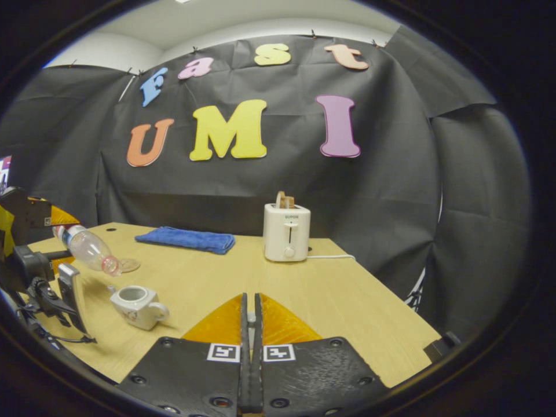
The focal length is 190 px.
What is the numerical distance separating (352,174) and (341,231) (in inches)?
10.50

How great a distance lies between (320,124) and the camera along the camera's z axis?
2.146ft

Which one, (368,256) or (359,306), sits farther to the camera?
(368,256)

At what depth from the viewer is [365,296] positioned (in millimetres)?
306

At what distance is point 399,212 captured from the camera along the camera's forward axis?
0.634 m

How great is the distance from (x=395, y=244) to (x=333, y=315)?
560 millimetres

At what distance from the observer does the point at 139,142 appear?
0.781 meters

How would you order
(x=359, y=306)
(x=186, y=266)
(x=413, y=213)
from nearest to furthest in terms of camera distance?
(x=359, y=306), (x=186, y=266), (x=413, y=213)

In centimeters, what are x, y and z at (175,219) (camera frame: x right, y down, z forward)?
(-48.0, 5.6, 77.7)

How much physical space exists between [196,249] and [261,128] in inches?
23.37

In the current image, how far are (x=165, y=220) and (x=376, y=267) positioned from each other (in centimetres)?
100.3

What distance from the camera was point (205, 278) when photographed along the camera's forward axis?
37.1 centimetres

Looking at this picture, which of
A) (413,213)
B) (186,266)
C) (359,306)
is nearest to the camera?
(359,306)

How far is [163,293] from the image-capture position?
0.881 ft

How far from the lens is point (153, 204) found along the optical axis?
2.552 ft

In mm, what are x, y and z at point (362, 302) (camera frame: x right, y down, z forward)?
(169, 198, 285)

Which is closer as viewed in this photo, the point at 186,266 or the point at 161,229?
the point at 186,266

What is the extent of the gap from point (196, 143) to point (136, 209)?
52.5cm

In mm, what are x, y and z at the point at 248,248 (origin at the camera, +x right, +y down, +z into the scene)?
(-98, 156, 611)

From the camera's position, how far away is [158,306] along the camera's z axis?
0.557 feet

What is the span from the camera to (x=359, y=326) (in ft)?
0.696

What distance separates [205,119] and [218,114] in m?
0.066
